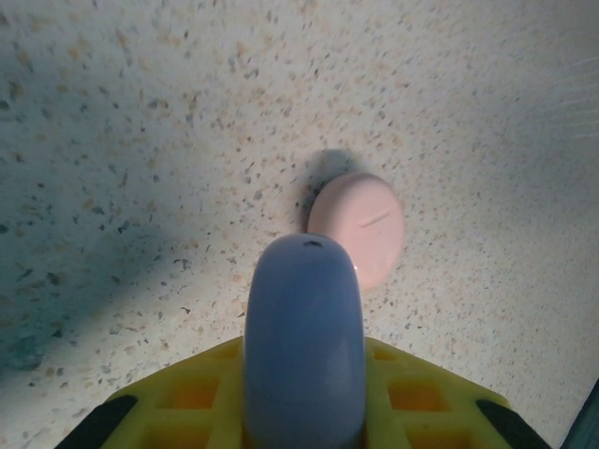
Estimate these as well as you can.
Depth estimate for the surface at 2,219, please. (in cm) 9.0cm
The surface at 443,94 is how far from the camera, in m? 0.217m
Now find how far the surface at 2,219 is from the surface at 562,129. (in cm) 43.9cm
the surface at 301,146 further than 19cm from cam no
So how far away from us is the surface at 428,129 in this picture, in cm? 20.8cm
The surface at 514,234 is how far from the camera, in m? 0.290m
